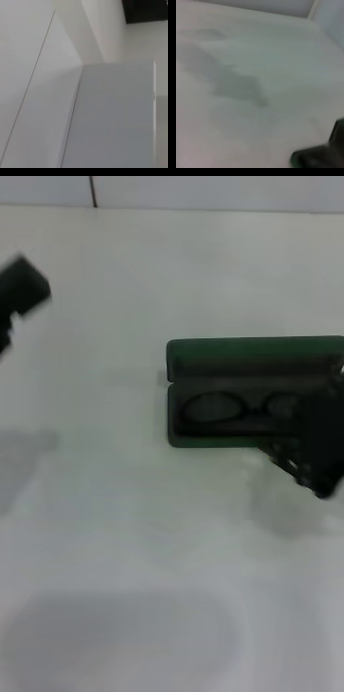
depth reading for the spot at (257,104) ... 35.7 cm
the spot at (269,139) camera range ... 30.6 cm
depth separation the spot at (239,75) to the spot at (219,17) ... 16.2 cm
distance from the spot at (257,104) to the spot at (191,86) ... 11.0 cm
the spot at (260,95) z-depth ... 37.5 cm
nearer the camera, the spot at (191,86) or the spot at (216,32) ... the spot at (191,86)
